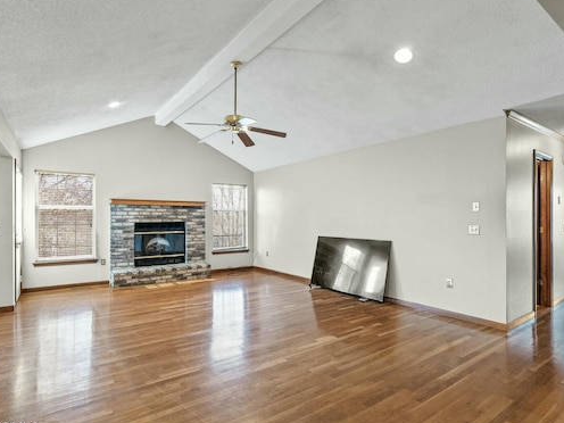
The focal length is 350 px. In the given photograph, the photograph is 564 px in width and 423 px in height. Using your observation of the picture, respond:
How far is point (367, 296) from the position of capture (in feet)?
17.9

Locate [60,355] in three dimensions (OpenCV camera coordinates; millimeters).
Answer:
(-2098, 1362, 3282)

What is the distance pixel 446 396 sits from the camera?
2.60 metres

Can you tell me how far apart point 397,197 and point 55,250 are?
6.03m

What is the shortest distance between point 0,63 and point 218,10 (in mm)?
1843

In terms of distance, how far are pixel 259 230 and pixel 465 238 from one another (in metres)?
4.98

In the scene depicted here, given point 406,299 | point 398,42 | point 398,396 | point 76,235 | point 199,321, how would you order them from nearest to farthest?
point 398,396 < point 398,42 < point 199,321 < point 406,299 < point 76,235

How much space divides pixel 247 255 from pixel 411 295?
14.6ft

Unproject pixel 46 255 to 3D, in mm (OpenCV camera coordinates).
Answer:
(-4252, 787, 6208)

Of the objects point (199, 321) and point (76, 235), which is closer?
point (199, 321)

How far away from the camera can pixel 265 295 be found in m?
5.83

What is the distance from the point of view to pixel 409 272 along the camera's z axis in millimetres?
5120

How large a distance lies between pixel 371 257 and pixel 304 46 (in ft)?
11.0

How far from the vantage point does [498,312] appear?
4.15 meters

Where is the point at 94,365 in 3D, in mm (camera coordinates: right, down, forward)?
(-1655, 1360, 3066)

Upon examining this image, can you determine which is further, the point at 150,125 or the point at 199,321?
the point at 150,125

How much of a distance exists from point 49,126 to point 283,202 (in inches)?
177

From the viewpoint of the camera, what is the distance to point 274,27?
3.47 metres

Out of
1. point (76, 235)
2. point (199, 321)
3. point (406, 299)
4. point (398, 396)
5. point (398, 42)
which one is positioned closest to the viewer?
point (398, 396)

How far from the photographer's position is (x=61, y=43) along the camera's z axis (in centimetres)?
275

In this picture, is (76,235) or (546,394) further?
(76,235)

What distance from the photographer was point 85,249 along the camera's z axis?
6585mm

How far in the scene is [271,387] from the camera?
8.89 feet
